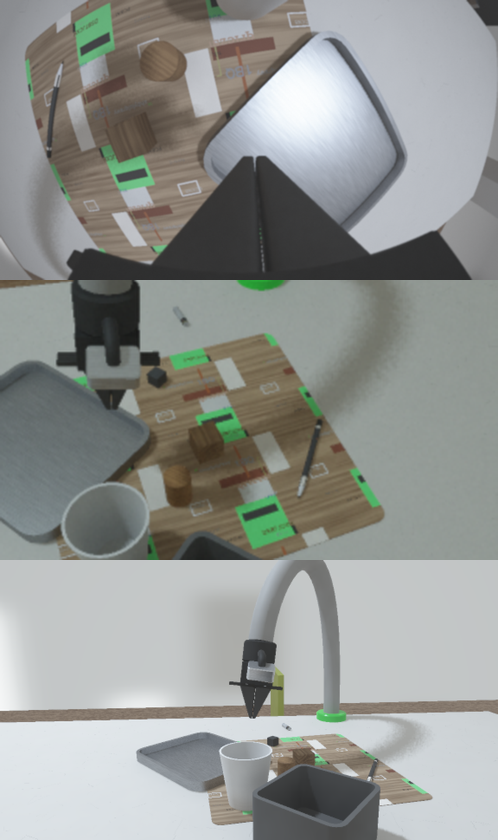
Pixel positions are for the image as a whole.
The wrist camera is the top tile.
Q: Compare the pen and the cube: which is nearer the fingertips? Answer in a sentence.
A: Of the pen and the cube, the one closer to the gripper's fingertips is the cube.
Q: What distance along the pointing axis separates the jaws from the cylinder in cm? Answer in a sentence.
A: Along the gripper's pointing direction, the cylinder lies ahead of the fingertips by 6.2 cm.
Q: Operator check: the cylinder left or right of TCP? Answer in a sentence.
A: Relative to my fingers, the cylinder is on my left.
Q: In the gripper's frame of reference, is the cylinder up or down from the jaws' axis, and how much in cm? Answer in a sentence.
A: Viewed through the wrist-mounted camera, the cylinder is displaced vertically from the gripper's boresight by 5.1 cm up.
